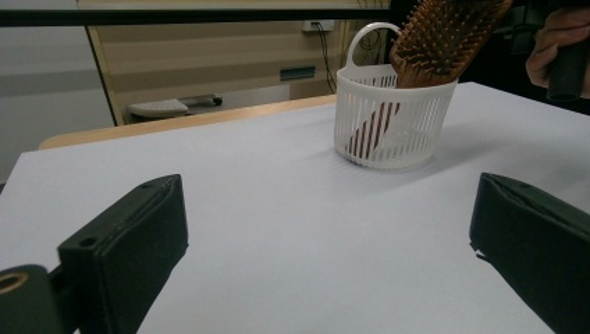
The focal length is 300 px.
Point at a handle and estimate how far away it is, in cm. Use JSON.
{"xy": [568, 67], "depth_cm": 28.3}
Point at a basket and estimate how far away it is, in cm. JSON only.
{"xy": [390, 118], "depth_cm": 30.0}
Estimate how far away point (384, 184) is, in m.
0.312
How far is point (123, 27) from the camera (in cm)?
115.6
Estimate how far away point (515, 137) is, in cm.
42.1
